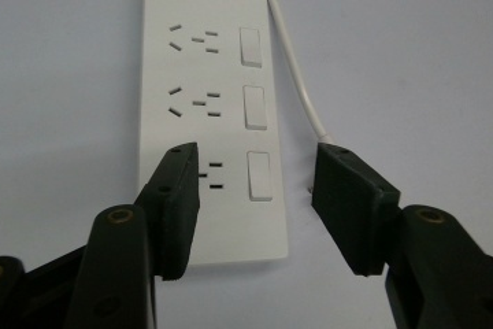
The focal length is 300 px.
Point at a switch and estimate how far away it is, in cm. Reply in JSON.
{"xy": [258, 158], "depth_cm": 17.9}
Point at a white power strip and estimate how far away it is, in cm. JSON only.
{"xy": [207, 89], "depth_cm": 18.1}
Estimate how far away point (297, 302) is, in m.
0.191
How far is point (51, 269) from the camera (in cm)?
6.5
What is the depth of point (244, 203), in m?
0.171
